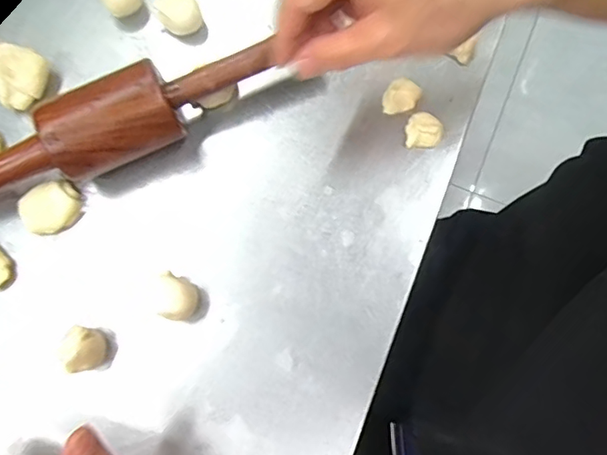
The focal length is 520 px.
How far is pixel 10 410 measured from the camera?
400 millimetres

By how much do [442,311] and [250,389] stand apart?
17.6cm

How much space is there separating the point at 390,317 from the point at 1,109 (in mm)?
350

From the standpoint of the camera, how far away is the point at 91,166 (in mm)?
374

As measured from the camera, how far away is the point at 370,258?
0.387 metres

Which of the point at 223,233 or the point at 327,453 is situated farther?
the point at 223,233

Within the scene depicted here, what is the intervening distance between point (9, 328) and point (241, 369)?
18.7cm

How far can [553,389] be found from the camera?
0.974ft

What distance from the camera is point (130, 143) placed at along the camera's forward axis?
1.215 feet

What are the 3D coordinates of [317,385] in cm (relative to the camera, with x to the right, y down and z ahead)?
(1.0, 11.3, 37.0)

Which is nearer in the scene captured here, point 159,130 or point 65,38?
point 159,130

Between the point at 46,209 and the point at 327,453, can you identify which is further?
the point at 46,209

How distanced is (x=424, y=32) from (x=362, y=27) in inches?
1.31

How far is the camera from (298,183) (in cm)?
40.2

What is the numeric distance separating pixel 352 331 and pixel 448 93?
0.661 ft

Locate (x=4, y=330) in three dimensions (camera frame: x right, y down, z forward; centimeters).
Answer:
(-23.1, 8.0, 40.9)

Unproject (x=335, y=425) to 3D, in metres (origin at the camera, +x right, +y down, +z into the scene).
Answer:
(0.023, 0.139, 0.364)

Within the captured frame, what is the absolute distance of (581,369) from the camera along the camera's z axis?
29.6 cm

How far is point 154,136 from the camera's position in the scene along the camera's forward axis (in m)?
0.372

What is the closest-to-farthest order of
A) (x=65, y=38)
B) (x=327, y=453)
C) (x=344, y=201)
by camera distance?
(x=327, y=453)
(x=344, y=201)
(x=65, y=38)

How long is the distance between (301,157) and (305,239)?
66 mm

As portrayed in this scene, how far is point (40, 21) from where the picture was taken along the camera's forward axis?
1.462 ft

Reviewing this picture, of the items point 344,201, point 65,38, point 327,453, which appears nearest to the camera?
point 327,453
